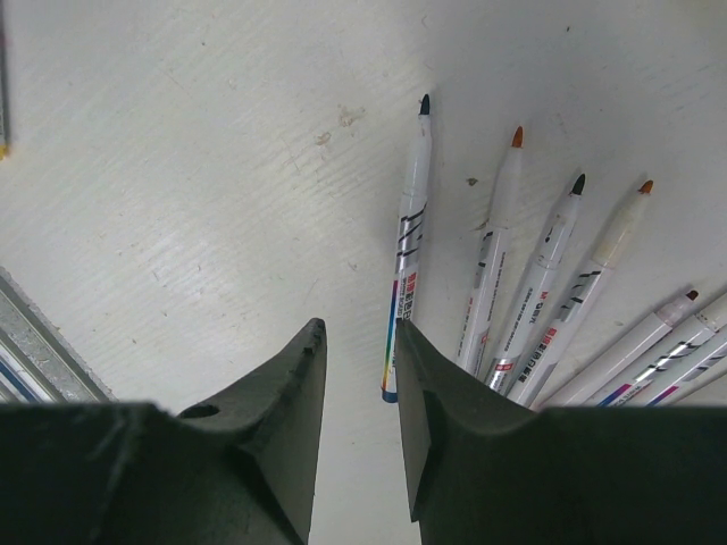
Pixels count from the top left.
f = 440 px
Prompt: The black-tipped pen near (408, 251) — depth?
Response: The z-distance from the camera to the black-tipped pen near (408, 251) is 17.6 centimetres.

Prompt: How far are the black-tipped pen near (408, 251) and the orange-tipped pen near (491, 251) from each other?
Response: A string stretched from the black-tipped pen near (408, 251) to the orange-tipped pen near (491, 251) would measure 3.2 centimetres.

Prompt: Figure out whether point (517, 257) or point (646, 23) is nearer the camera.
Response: Of point (646, 23) and point (517, 257), the one in front from the camera's view is point (646, 23).

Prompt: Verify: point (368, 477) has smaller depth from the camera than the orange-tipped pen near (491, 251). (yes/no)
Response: No.

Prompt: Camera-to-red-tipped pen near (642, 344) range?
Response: The red-tipped pen near (642, 344) sits 17.5 centimetres from the camera.

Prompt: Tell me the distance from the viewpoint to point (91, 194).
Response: The photo places point (91, 194) at a depth of 20.3 centimetres.

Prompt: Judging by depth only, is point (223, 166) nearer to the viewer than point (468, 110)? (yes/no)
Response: No.

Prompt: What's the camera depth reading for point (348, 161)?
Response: The camera is separated from point (348, 161) by 17.5 centimetres.

